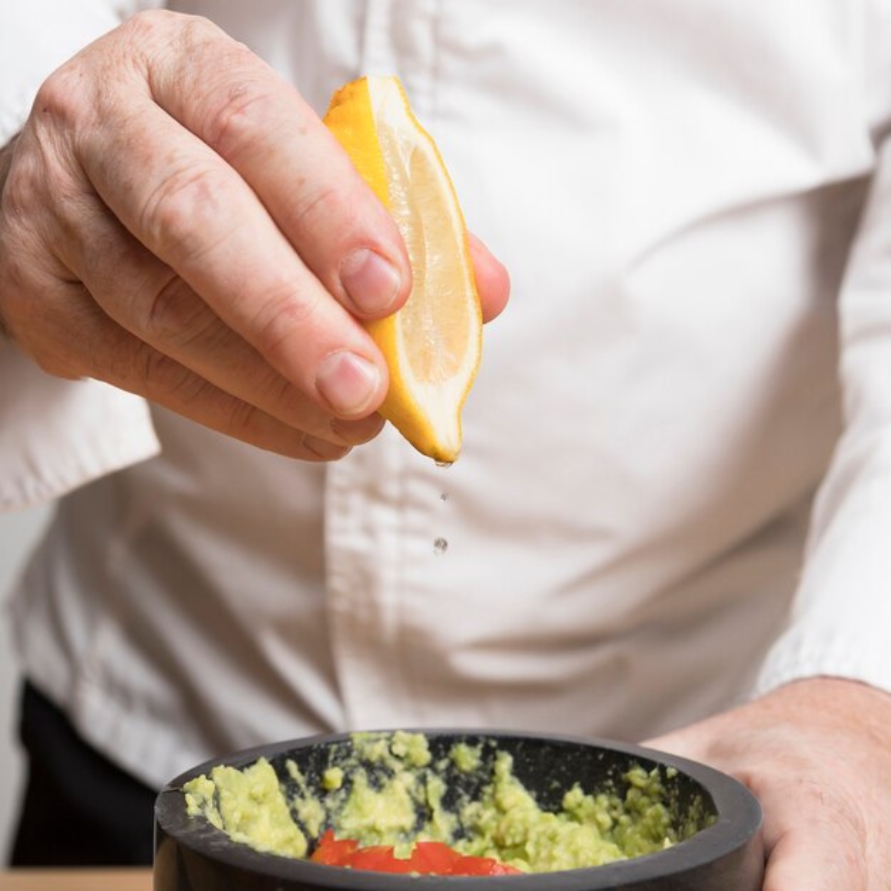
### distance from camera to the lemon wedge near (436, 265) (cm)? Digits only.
49.8

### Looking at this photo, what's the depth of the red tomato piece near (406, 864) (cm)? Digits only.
48.5

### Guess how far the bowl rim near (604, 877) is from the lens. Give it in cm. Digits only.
43.6

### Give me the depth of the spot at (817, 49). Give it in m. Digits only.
0.683

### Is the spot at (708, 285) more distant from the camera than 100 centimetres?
no

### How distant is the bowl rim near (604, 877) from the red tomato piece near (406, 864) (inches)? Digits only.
2.5

